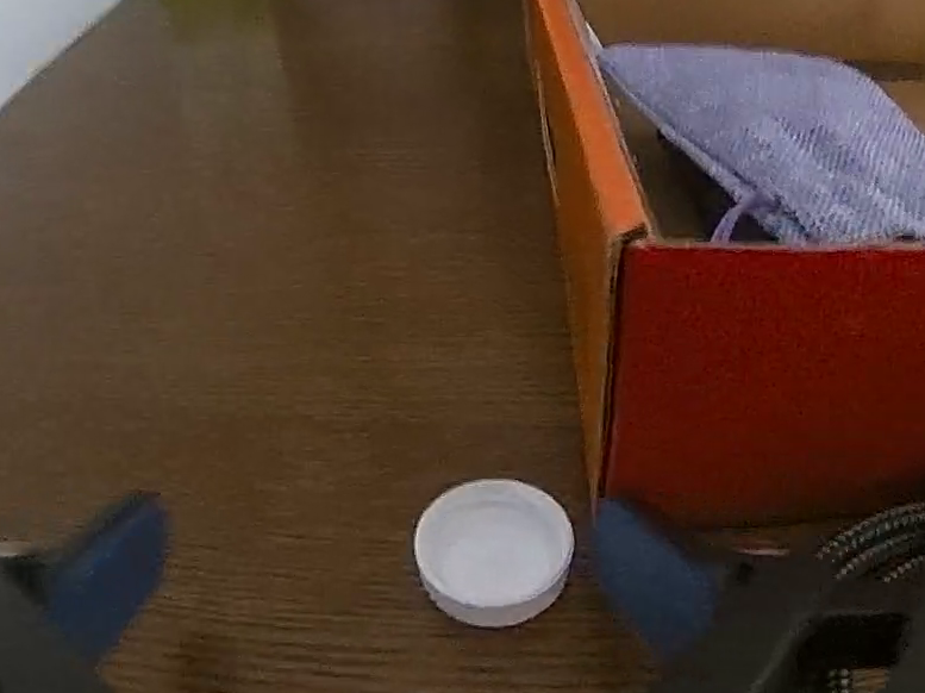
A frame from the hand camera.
(1) To fix the centring error on the box located at x=749, y=382, should the camera be rotated left or right?
Solution: Right.
(2) One statement says the purple cloth located at x=816, y=156 is right of the image centre; another says it is left. Which should be accepted, the first or the second?
Solution: The first.
